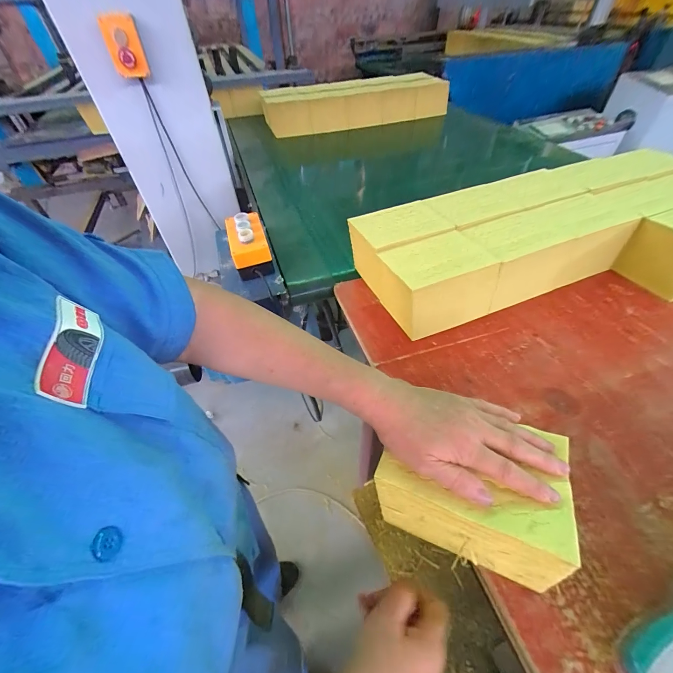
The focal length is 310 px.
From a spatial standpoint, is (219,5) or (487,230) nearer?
(487,230)

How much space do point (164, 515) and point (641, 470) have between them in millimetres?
518

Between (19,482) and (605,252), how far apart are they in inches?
32.98

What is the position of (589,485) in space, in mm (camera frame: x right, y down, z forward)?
(302, 178, 376)

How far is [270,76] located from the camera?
146.3 centimetres

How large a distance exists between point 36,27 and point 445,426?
273.0 cm

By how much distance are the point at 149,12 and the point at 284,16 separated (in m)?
0.669

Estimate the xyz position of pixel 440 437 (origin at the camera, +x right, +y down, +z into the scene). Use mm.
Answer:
(93, 89, 279)

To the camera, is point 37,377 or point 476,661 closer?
point 37,377

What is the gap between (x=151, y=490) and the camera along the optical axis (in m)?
0.202

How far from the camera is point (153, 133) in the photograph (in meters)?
0.862

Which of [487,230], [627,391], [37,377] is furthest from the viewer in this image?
[487,230]

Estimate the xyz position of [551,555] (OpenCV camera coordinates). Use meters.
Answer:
(0.163, 0.166, 0.239)

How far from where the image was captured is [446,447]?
274 millimetres

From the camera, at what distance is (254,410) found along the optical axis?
1.403 m

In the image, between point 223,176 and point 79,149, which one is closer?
point 223,176

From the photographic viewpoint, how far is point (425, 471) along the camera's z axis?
10.76 inches

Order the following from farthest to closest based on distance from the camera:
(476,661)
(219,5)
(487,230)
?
(219,5)
(476,661)
(487,230)

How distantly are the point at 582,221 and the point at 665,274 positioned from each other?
0.177 m

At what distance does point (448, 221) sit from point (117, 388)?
56.3cm

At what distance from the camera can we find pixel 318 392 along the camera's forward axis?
317 mm

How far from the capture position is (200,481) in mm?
251

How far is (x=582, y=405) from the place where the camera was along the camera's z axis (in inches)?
17.56
